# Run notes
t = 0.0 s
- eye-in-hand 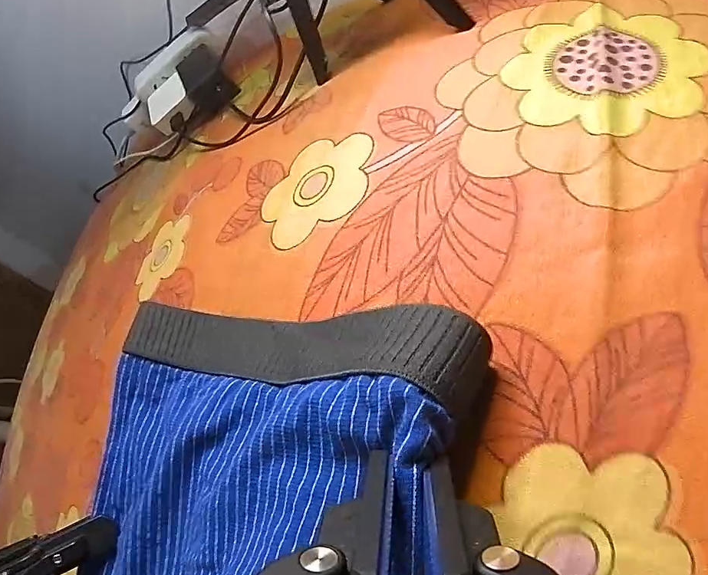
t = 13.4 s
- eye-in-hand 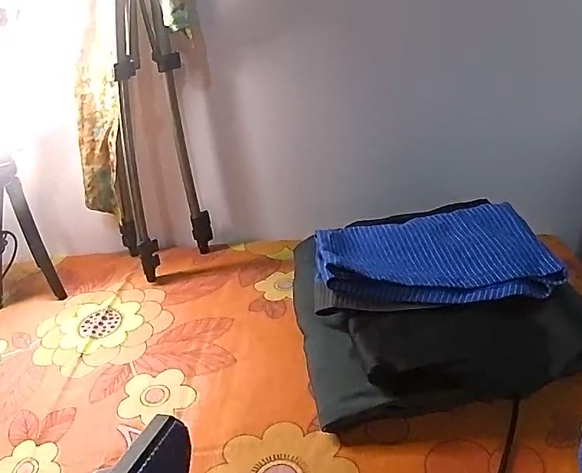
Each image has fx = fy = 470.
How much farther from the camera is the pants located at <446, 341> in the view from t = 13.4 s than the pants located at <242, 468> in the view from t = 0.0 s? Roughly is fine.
17 centimetres
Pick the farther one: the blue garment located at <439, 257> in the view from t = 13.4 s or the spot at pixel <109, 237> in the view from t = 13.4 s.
the spot at pixel <109, 237> in the view from t = 13.4 s
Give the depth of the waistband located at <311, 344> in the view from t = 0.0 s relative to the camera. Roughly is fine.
17 centimetres
